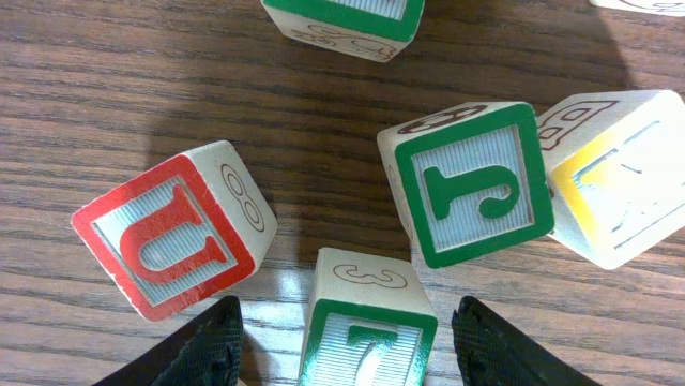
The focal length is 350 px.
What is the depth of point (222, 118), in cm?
9.8
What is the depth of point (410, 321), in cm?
8.1
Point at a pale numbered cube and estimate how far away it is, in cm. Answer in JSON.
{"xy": [177, 232], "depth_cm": 7.4}
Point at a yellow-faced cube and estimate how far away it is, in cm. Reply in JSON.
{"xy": [610, 133], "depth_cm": 7.2}
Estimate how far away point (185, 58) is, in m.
0.09
